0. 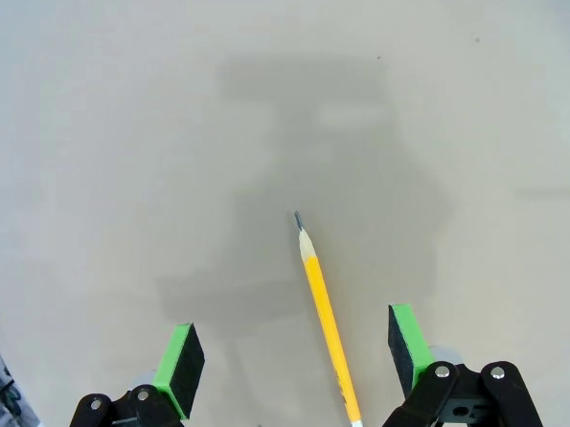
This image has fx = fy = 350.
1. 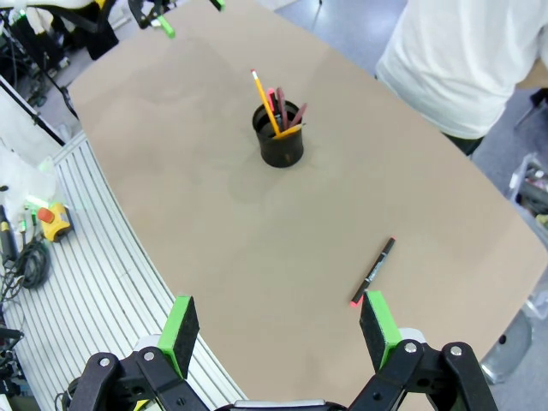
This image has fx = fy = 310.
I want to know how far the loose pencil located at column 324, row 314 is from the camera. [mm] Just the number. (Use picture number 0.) 179
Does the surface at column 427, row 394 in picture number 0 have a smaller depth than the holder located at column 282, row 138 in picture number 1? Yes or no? Yes.
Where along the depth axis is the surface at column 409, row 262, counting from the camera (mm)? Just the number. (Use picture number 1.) 488
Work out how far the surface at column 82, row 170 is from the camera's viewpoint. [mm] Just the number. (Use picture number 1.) 800
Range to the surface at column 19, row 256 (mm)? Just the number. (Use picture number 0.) 198
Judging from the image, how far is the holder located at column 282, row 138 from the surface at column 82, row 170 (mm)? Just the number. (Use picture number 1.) 660
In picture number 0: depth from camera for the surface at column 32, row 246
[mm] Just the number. 196
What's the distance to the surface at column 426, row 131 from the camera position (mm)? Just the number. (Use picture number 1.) 568
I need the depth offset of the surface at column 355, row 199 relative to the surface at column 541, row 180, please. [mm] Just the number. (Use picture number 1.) -650
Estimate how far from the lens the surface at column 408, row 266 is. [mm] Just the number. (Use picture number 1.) 487
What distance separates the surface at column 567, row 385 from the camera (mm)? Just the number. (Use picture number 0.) 189
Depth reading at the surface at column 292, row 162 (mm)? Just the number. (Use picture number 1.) 563
